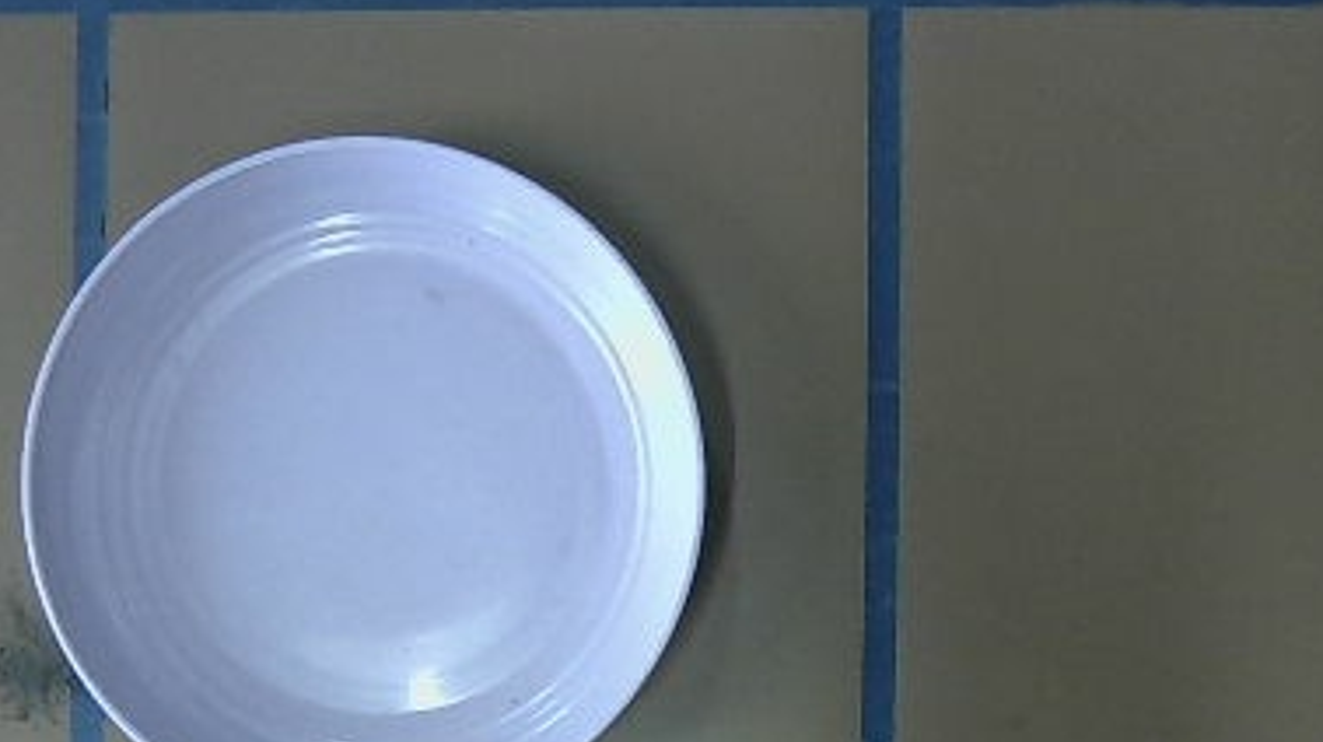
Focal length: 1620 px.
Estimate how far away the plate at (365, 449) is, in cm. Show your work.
Physical span ≈ 19.3 cm
Edges: (22, 483), (701, 483)
Apparent span = 701 - 22 = 679 px
Distance = focal length × physical span / apparent span = 1620 × 19.3 / 679 = 46.0 cm
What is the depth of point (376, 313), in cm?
47.8
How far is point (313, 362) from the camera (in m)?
0.48
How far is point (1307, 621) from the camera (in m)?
0.47
